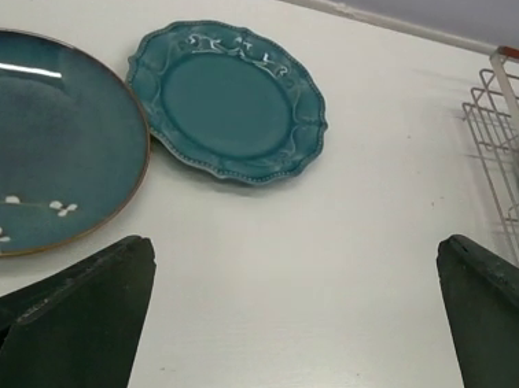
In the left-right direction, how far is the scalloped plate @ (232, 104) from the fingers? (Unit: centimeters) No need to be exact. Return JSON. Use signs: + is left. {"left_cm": 8}
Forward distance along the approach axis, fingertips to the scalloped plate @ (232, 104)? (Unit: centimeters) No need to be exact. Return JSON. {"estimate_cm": 32}
